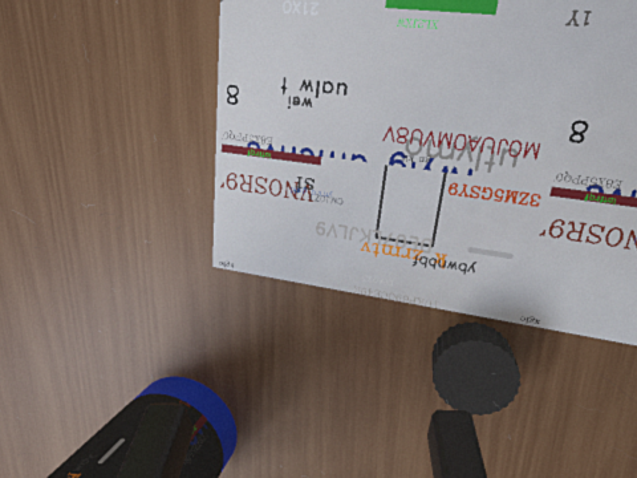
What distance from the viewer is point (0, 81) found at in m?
0.201

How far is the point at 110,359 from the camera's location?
0.227 meters

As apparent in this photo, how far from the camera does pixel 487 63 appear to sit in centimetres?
14.7

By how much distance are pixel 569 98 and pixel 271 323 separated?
5.97 inches

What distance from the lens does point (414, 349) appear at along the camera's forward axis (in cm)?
18.1

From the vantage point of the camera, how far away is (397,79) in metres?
0.156

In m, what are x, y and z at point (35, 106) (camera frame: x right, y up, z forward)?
(-0.131, 0.061, 0.200)

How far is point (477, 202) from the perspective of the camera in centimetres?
15.9

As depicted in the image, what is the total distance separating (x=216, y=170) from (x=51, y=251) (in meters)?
0.105

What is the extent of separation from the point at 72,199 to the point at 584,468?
0.867 feet

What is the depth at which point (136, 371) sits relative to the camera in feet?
0.736

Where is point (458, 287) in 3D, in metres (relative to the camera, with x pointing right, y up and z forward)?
(0.058, -0.020, 0.169)

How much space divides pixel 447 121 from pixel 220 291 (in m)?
0.125

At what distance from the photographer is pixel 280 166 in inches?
6.93

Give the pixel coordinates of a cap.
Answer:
[475, 369]
